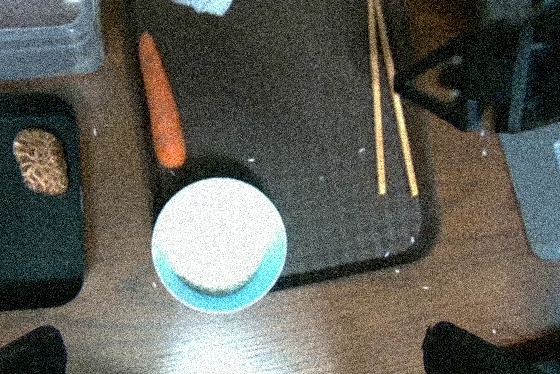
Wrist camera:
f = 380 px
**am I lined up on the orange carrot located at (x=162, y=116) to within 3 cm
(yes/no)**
no

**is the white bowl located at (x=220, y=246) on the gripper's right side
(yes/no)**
no

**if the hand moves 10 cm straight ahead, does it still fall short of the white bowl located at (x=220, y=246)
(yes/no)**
yes

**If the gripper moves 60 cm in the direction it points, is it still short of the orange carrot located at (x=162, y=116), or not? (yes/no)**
no

